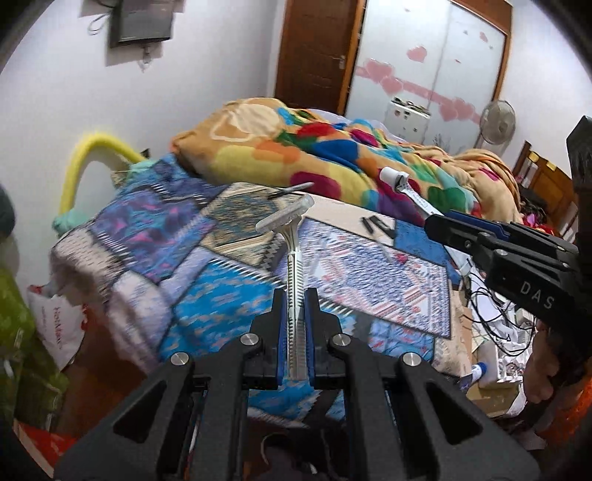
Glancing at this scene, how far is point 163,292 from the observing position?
29.7 centimetres

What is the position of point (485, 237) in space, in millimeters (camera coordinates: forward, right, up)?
(95, 107, 1)

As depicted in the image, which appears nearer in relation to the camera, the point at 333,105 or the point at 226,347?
the point at 226,347

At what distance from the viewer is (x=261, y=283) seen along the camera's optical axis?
1.118 ft

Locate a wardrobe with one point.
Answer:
[437, 62]

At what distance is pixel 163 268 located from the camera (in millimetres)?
328

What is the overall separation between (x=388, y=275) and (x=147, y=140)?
1419 mm

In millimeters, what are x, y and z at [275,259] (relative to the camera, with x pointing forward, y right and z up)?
(379, -35, -34)

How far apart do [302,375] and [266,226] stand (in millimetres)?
96

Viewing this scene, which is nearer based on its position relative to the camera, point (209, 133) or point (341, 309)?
point (341, 309)

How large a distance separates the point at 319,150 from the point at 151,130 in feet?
3.621

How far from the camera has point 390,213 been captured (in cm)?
55.0

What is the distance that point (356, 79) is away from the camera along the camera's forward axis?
166.0 centimetres

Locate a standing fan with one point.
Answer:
(497,120)

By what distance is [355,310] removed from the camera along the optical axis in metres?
0.324

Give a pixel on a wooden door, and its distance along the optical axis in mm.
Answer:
(318, 51), 1962 mm

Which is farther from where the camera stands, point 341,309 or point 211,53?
point 211,53

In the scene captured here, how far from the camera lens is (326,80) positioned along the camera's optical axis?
218.1 centimetres

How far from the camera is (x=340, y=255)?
15.83 inches

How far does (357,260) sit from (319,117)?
94.2 centimetres
